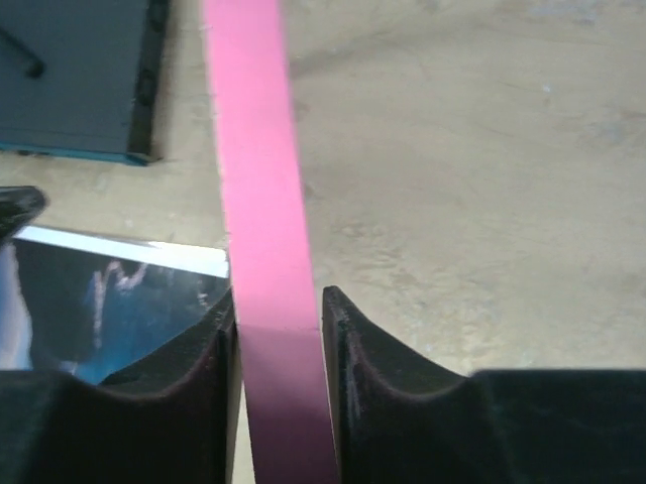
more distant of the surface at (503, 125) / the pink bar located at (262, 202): The surface at (503, 125)
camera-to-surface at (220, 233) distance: 44.8 centimeters
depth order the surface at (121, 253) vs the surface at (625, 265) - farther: The surface at (121, 253)
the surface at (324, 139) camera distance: 43.6 centimeters
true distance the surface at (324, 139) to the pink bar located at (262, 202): 33.4 centimeters
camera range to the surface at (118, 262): 46.0 centimeters
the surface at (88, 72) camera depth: 42.9 centimeters
